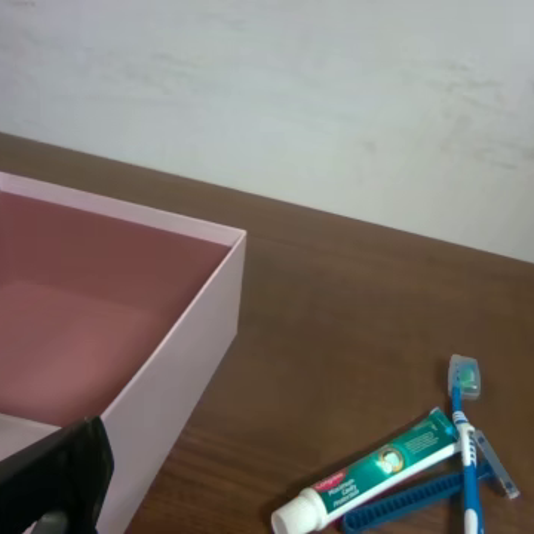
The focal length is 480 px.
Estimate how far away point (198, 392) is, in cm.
31.2
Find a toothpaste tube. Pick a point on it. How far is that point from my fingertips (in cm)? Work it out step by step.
Where the fingertips would meet: at (340, 442), depth ~ 9.5 cm
Toothpaste tube: at (426, 444), depth ~ 30.9 cm
Forward = object depth - fingertip depth = 30.9 - 9.5 = 21.4 cm
Right of the fingertips ~ 5.5 cm
Down from the fingertips ~ 8.0 cm
Straight-line distance = sqrt(forward**2 + right**2 + down**2) = sqrt(21.4**2 + 5.5**2 + 8.0**2) = 23.5 cm
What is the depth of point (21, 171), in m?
0.578
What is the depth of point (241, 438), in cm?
30.2
